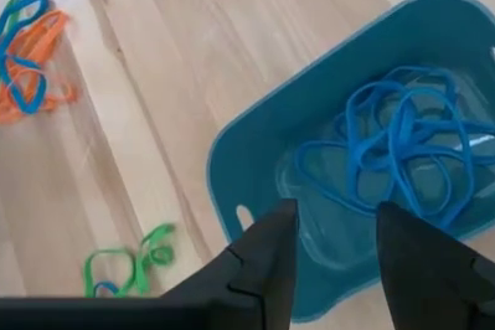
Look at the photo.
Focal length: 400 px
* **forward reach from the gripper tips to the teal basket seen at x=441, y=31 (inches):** 4
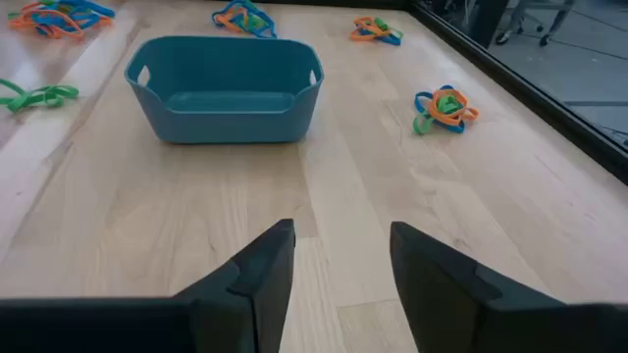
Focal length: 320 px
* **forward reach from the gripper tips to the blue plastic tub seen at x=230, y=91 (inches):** 10
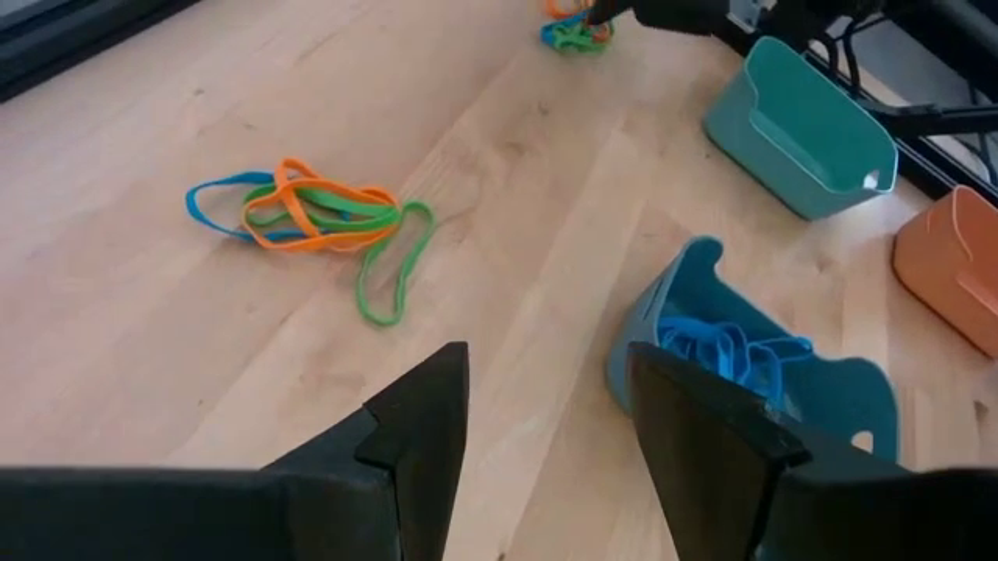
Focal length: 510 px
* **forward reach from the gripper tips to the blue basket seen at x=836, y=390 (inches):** 7
